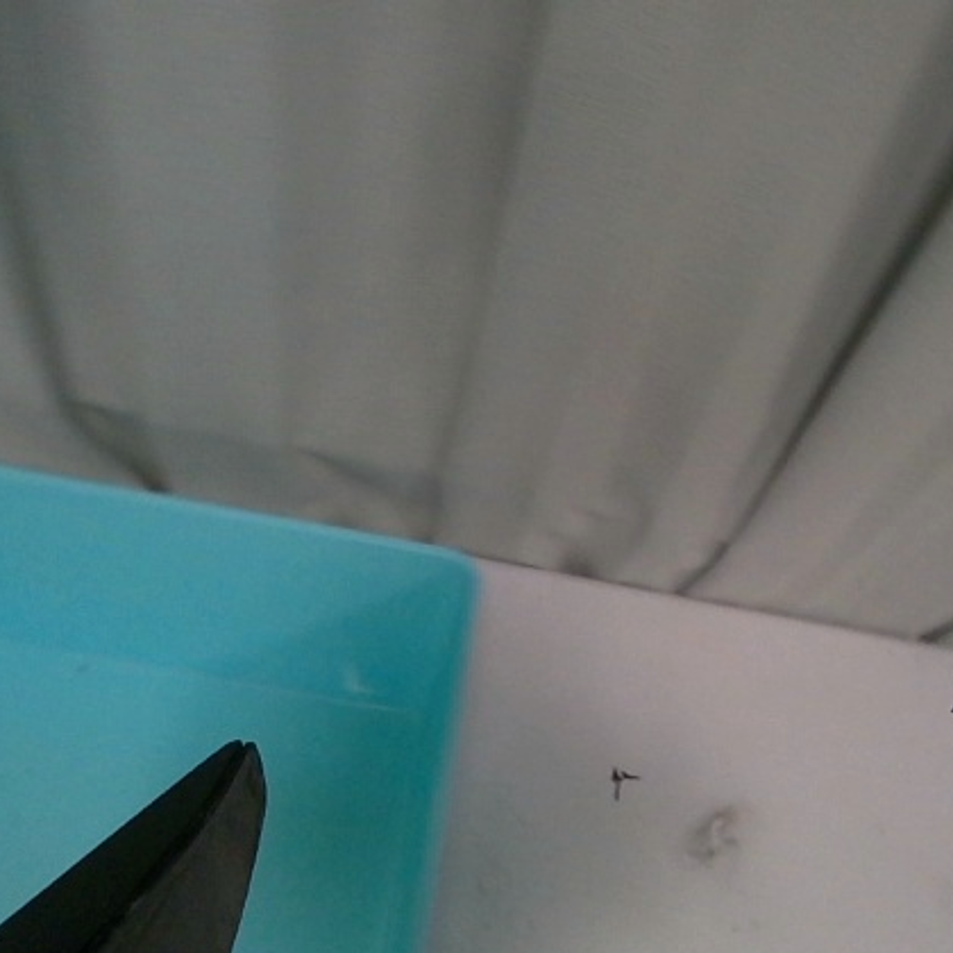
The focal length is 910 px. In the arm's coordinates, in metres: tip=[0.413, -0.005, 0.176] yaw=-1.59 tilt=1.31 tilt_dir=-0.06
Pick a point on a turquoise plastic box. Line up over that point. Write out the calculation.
Turquoise plastic box: pixel (37, 645)
Going straight down, the gripper lands: below the picture
Error right in the picture ≈ -0.179 m
Error up in the picture ≈ 0.188 m
Picture right, in the arm's axes = (cos(yaw), sin(yaw)) = (cos(-1.59), sin(-1.59)) = (-0.019, -1.000)
Picture up, in the arm's axes = (-sin(yaw), cos(yaw)) = (1.000, -0.019)
Move = error right · picture right + error up · picture up = -0.179 · (-0.019, -1.000) + 0.188 · (1.000, -0.019) = (0.191, 0.175) m
Target = tip + move = (0.413, -0.005) + (0.191, 0.175) = (0.604, 0.170) m
Distance to move = √(0.191² + 0.175²) = 0.259 m
Lined up to begin with (within 0.02 m)? 0.259 ≥ 0.02, so no
